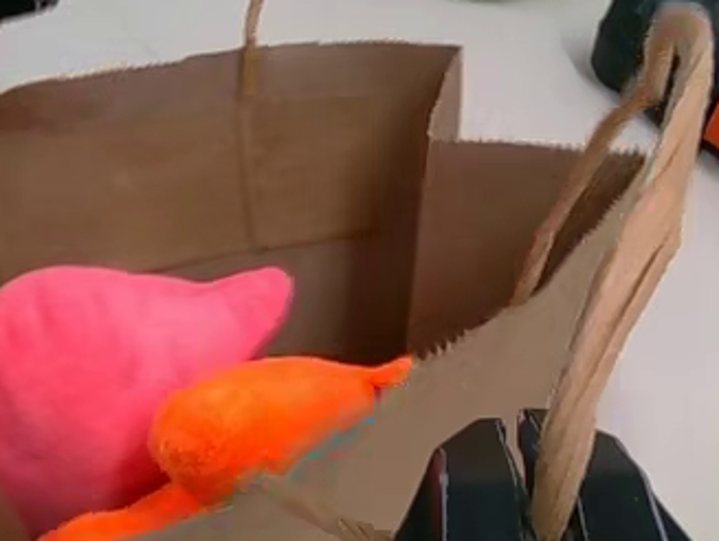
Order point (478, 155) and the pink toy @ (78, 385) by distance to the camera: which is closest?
the pink toy @ (78, 385)
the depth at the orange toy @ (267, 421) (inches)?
8.9 inches
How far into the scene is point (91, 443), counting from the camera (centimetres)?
23.9 centimetres
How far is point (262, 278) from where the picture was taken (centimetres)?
27.6 centimetres
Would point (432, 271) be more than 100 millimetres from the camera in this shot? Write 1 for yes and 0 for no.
1
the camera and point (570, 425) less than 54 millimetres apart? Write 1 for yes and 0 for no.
0
